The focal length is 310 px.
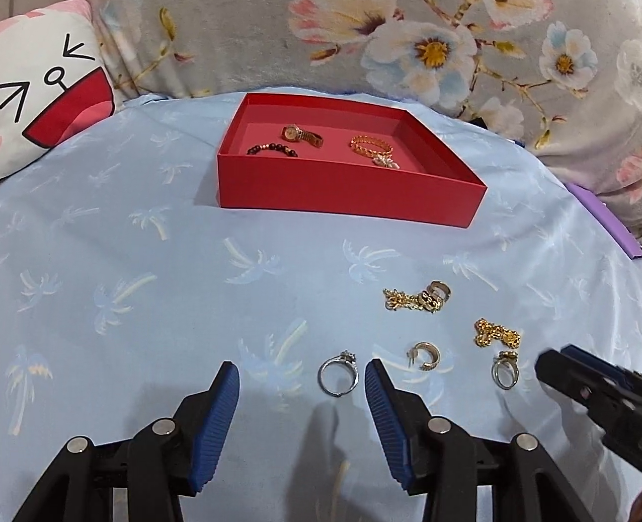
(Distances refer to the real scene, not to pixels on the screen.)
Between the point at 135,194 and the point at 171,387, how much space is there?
0.665 ft

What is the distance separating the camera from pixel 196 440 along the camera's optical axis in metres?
0.066

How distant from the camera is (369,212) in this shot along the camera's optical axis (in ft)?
0.873

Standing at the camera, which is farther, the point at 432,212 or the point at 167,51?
the point at 167,51

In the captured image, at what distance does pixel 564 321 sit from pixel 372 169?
218 millimetres

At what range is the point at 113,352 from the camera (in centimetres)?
13.4

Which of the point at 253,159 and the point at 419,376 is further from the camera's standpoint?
the point at 253,159

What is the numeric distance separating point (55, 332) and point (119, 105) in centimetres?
47.7

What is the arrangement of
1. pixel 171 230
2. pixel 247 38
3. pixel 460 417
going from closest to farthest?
pixel 460 417, pixel 171 230, pixel 247 38

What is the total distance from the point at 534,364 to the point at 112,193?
38.9 centimetres

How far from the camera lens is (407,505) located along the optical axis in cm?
10.2

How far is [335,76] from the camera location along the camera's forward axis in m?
0.507

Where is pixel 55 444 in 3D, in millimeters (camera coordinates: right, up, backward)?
(-128, -86, -87)

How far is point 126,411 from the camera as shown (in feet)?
0.371

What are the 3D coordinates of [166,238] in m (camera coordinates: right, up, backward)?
(-0.114, 0.019, -0.209)

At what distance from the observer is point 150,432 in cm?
6.4

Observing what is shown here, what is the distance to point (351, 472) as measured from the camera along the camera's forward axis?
113 mm

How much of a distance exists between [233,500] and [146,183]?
283 mm

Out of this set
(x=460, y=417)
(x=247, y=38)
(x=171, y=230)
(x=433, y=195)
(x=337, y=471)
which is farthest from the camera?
(x=247, y=38)

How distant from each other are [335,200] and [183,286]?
0.141 metres

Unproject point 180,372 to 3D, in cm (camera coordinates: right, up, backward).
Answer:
(-7.0, -5.5, -13.6)

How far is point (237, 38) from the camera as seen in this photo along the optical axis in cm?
43.0

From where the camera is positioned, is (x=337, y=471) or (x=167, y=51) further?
(x=167, y=51)
